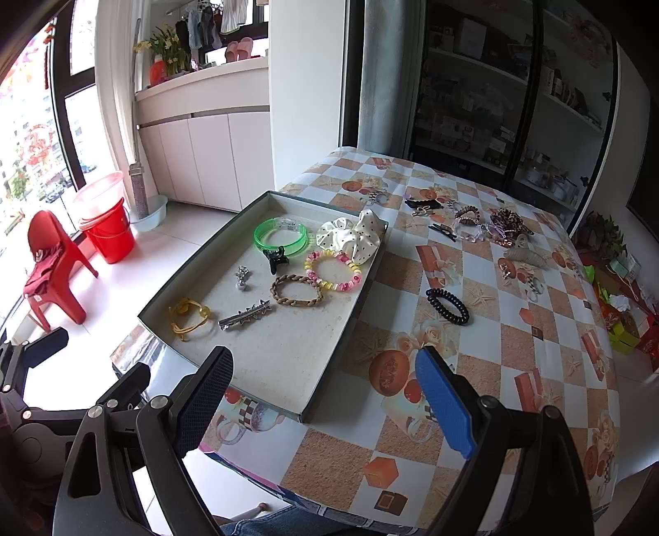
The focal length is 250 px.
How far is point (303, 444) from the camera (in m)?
0.191
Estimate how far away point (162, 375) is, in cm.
22.2
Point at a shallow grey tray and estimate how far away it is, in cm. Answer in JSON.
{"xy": [302, 344], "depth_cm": 25.8}
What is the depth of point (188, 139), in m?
1.058
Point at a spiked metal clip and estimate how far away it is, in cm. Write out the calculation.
Location: (245, 315)
Opposite edges: (220, 329), (270, 303)
Size in pixels = √((270 − 220)² + (329 − 303)²) = 56 px
True size ≈ 6.3 cm
Distance from the camera = focal length × true size ÷ size in pixels = 250 × 6.3 ÷ 56 = 28.1 cm
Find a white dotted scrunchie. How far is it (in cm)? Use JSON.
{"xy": [354, 237], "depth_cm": 31.9}
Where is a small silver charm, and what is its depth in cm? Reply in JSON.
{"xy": [242, 277], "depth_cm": 31.0}
